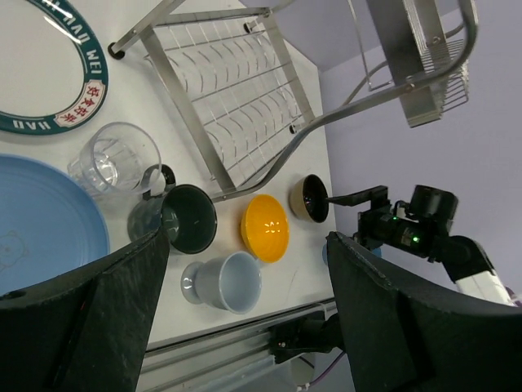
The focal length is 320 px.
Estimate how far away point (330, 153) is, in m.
1.00
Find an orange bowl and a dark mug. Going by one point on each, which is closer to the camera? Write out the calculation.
Orange bowl: pixel (265, 229), depth ≈ 63.0 cm
Dark mug: pixel (182, 210), depth ≈ 47.0 cm
Depths: 47.0 < 63.0
Closer to the camera: dark mug
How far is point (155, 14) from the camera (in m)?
0.39
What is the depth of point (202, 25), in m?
0.62
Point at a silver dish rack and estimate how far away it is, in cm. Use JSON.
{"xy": [223, 65], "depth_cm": 65.1}
